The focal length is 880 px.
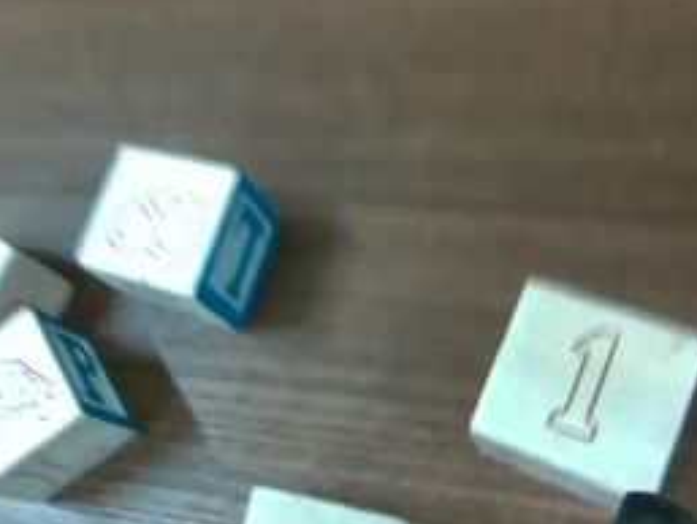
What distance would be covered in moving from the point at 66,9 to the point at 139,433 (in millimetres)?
132

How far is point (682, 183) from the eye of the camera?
7.86 inches

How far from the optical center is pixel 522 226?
0.668 ft

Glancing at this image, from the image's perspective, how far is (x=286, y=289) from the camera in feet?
0.689

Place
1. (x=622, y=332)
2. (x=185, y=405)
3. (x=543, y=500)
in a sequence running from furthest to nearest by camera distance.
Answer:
1. (x=185, y=405)
2. (x=543, y=500)
3. (x=622, y=332)

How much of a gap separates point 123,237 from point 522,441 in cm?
9.0

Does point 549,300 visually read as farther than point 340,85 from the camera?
No

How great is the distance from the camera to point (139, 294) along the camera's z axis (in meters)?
0.205

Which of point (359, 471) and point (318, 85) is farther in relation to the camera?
point (318, 85)

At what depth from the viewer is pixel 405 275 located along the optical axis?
0.205m

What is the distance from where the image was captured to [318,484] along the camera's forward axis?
19.5 centimetres

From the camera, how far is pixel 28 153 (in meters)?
0.240

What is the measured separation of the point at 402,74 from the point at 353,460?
0.307 ft

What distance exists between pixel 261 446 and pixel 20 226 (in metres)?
0.093

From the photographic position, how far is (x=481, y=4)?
224 millimetres

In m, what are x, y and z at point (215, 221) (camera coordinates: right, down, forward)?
(-0.028, -0.009, 0.184)

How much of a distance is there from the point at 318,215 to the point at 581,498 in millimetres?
83

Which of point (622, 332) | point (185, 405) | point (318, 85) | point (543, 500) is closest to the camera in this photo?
point (622, 332)

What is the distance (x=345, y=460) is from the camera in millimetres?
195

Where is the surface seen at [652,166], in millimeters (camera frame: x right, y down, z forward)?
(63, -21, 202)

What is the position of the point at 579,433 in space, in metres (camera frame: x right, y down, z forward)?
(0.037, 0.028, 0.159)

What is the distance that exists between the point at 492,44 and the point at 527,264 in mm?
56

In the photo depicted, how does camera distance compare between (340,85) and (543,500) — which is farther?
(340,85)
